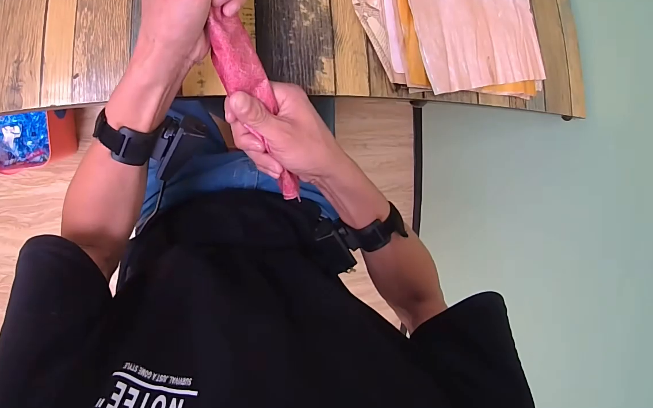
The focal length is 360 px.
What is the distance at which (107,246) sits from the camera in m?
0.31

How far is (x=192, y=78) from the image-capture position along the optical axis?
33.1 cm

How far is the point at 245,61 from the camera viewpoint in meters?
0.27

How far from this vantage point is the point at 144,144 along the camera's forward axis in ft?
0.88

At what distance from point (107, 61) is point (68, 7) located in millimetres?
89

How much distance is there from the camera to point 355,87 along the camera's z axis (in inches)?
15.26

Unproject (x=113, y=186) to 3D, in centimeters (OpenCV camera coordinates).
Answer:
(-18.5, -1.4, 27.1)

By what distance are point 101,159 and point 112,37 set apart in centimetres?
14.7

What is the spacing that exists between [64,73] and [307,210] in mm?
386

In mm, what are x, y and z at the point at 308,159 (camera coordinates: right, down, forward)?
(-16, -41, 324)

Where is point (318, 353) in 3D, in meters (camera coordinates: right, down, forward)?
(-0.002, 0.112, 0.252)

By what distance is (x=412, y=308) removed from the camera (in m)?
0.42

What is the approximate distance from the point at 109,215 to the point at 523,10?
63.4 cm

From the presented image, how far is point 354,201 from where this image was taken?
371mm

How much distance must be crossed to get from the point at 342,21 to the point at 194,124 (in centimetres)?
21.2

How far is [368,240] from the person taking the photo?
40.4cm

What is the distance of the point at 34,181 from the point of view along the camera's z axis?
858mm
